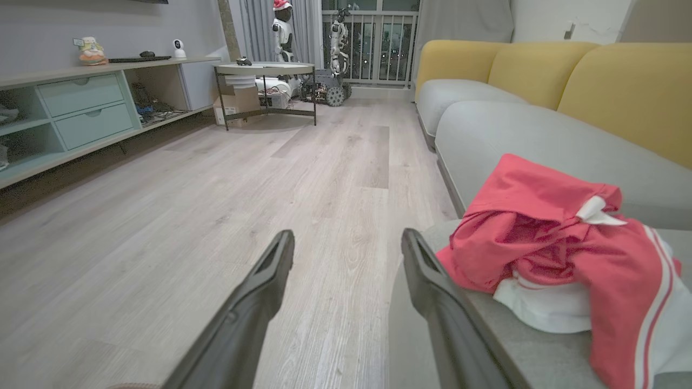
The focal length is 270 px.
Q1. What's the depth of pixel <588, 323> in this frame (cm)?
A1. 26.3 cm

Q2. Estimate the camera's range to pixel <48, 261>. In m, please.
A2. 0.869 m

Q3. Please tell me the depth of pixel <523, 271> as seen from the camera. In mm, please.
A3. 266 mm

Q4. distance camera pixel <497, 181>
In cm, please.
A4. 32.5 cm

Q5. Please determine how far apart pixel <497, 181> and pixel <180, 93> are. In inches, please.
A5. 89.0 in

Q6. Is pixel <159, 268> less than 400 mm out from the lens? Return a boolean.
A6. false

